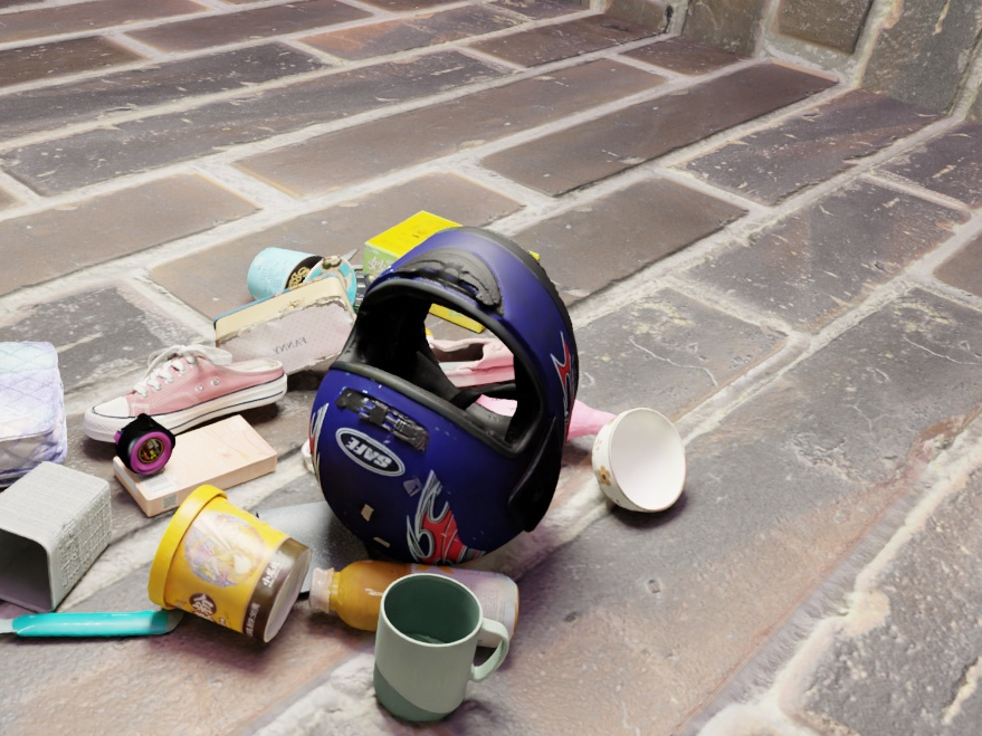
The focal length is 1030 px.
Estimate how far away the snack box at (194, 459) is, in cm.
111.4
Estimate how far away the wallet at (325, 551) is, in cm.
103.0
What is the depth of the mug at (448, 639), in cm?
87.1
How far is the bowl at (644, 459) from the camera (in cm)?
112.9
